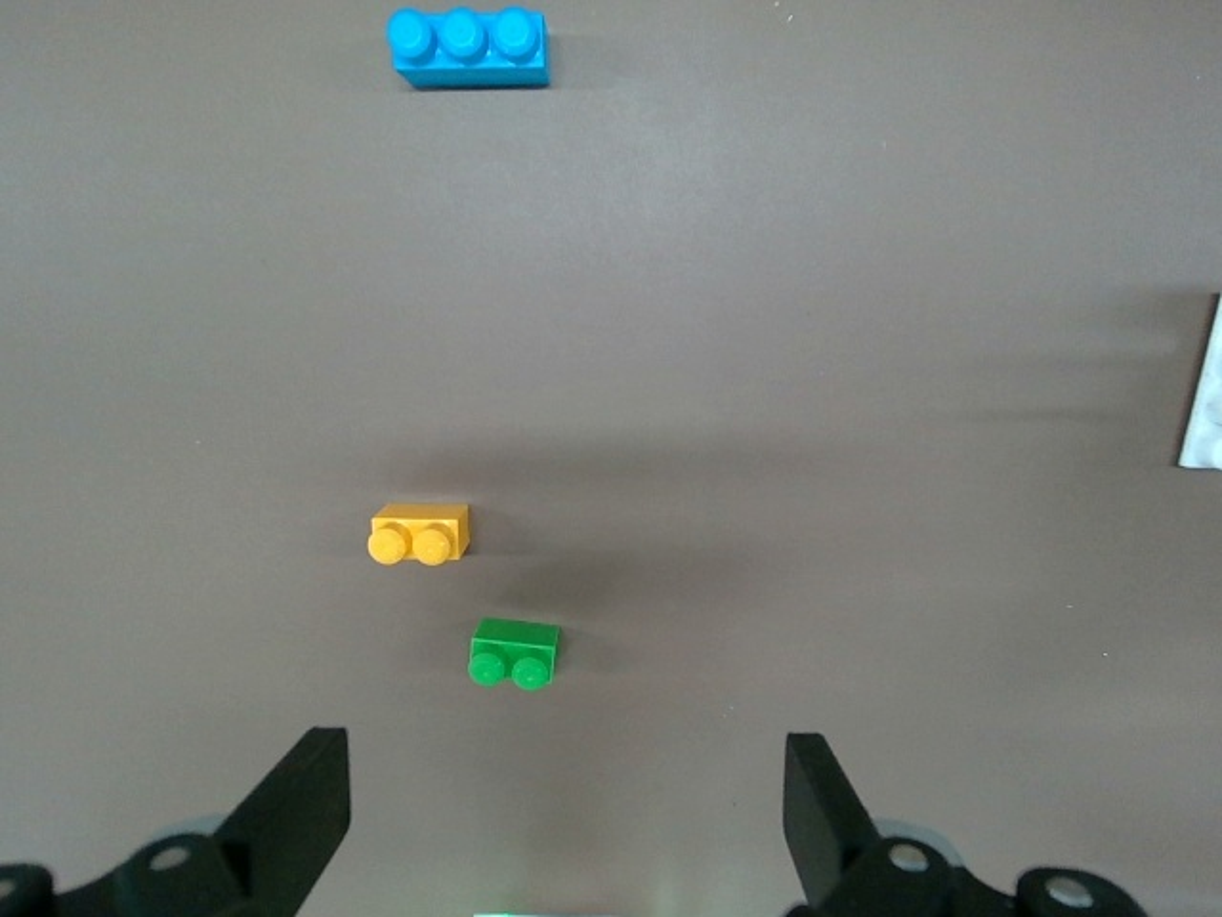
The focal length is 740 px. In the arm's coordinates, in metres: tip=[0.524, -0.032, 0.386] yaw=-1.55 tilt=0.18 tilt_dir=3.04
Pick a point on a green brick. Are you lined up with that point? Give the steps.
Green brick: pixel (516, 652)
Where the gripper would land: (614, 412)
Gap right in the picture ≈ -0.074 m
Gap up in the picture ≈ -0.170 m
Picture right, in the arm's axes = (cos(yaw), sin(yaw)) = (cos(-1.55), sin(-1.55)) = (0.021, -1.000)
Picture up, in the arm's axes = (-sin(yaw), cos(yaw)) = (1.000, 0.021)
Move = gap right × picture right + gap up × picture up = -0.074 × (0.021, -1.000) + (-0.170) × (1.000, 0.021) = (-0.172, 0.070) m
Goal = tip + move = (0.524, -0.032) + (-0.172, 0.070) = (0.352, 0.038) m
Length of the move = √((-0.172)² + 0.070²) = 0.186 m
Lined up (within 0.02 m)? 0.186 ≥ 0.02, so no
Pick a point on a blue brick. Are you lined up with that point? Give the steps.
Blue brick: pixel (468, 44)
Where the gripper would land: (614, 412)
Gap right in the picture ≈ -0.083 m
Gap up in the picture ≈ 0.236 m
Picture right, in the arm's axes = (cos(yaw), sin(yaw)) = (cos(-1.55), sin(-1.55)) = (0.021, -1.000)
Picture up, in the arm's axes = (-sin(yaw), cos(yaw)) = (1.000, 0.021)
Move = gap right × picture right + gap up × picture up = -0.083 × (0.021, -1.000) + 0.236 × (1.000, 0.021) = (0.234, 0.088) m
Goal = tip + move = (0.524, -0.032) + (0.234, 0.088) = (0.758, 0.056) m
Length of the move = √(0.234² + 0.088²) = 0.250 m
Lined up (within 0.02 m)? 0.250 ≥ 0.02, so no
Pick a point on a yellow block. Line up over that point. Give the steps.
Yellow block: pixel (419, 533)
Where the gripper would land: (614, 412)
Gap right in the picture ≈ -0.140 m
Gap up in the picture ≈ -0.079 m
Picture right, in the arm's axes = (cos(yaw), sin(yaw)) = (cos(-1.55), sin(-1.55)) = (0.021, -1.000)
Picture up, in the arm's axes = (-sin(yaw), cos(yaw)) = (1.000, 0.021)
Move = gap right × picture right + gap up × picture up = -0.140 × (0.021, -1.000) + (-0.079) × (1.000, 0.021) = (-0.082, 0.138) m
Goal = tip + move = (0.524, -0.032) + (-0.082, 0.138) = (0.442, 0.106) m
Length of the move = √((-0.082)² + 0.138²) = 0.161 m
Lined up already (within 0.02 m)? 0.161 ≥ 0.02, so no
